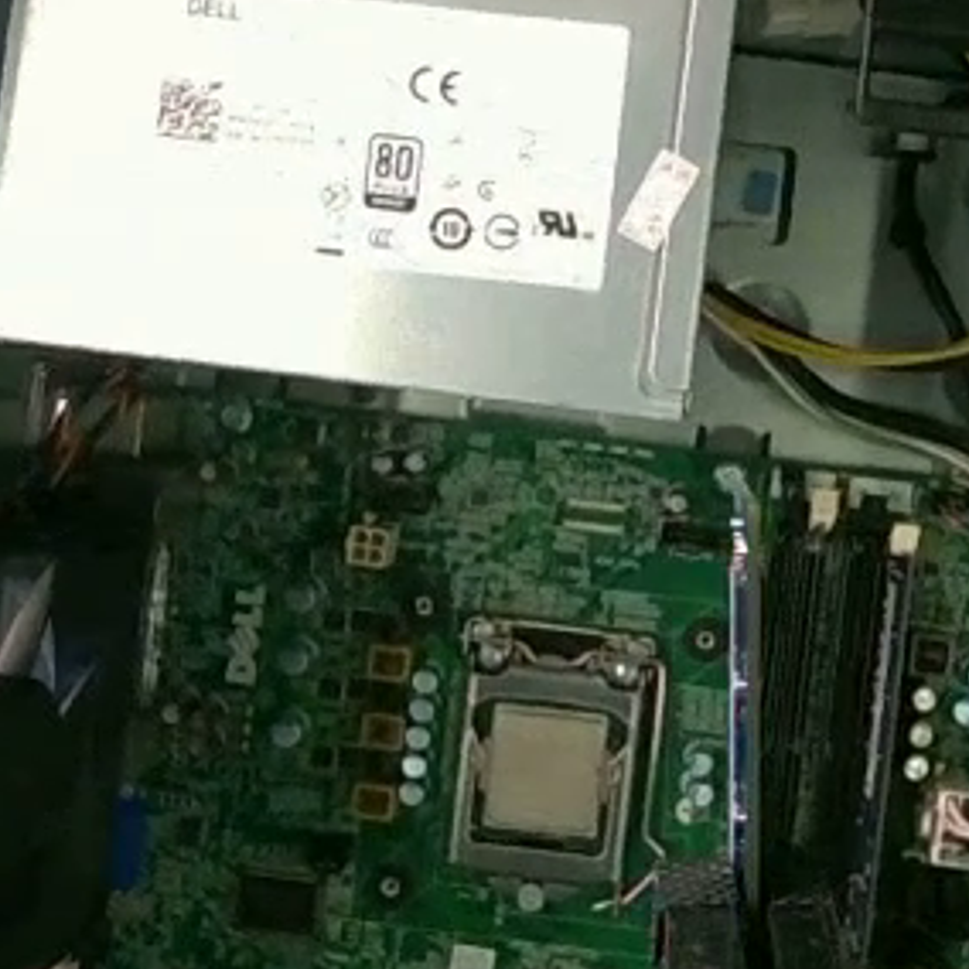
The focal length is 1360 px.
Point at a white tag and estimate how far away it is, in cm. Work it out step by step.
Pixel: (646, 220)
Opposite edges: (635, 244), (680, 159)
Size in the image = sqrt((680 - 635)**2 + (244 - 159)**2) = 96 px
Real size ~ 1.5 cm
Distance = focal length * real size / size in the image = 1360 * 1.5 / 96 = 21.2 cm
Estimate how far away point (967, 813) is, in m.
0.333
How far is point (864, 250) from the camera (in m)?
0.366
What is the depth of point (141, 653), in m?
0.357
